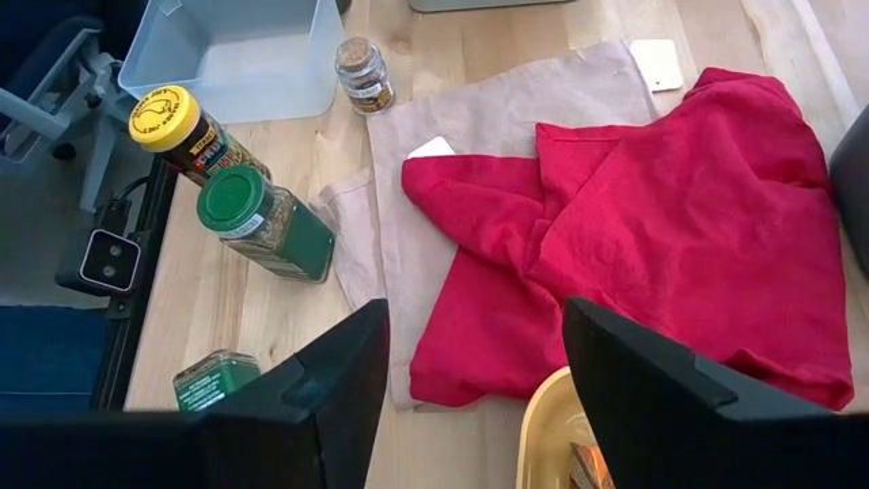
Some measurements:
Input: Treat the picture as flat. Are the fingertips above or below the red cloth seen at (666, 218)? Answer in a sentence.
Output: In the picture, the fingertips are below the red cloth seen at (666, 218).
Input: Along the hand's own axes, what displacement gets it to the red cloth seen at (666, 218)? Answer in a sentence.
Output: The TCP reaches the red cloth seen at (666, 218) after a tool-frame translation of 145 millimeters right, 31 millimeters down and 188 millimeters forward.
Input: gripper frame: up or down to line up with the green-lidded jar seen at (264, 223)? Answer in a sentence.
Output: In gripper coordinates, the vertical direction toward the green-lidded jar seen at (264, 223) is down.
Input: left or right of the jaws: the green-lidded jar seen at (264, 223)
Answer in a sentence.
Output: With respect to the fingers, the green-lidded jar seen at (264, 223) is located on the left.
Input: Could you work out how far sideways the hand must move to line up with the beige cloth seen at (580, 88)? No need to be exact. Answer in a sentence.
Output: The left/right gap between the gripper fingers and the beige cloth seen at (580, 88) measures 110 millimeters right.
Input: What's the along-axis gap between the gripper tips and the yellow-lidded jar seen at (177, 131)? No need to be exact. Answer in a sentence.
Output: The yellow-lidded jar seen at (177, 131) lies ahead of the gripper tips, along the gripper axis, by 210 millimeters.
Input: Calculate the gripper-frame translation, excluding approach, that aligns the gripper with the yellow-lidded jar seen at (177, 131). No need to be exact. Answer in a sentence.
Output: Pointing the fingers straight at the yellow-lidded jar seen at (177, 131) calls for a shift of 185 millimeters left and 24 millimeters up.
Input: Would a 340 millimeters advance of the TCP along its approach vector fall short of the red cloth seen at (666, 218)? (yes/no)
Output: No
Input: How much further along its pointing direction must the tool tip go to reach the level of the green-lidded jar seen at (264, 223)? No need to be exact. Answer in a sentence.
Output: Along where the gripper points, the separation between its tips and the green-lidded jar seen at (264, 223) is 159 millimeters.
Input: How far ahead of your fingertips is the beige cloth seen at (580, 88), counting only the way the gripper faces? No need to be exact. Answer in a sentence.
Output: The remaining forward travel before the fingers are even with the beige cloth seen at (580, 88) is 290 millimeters.
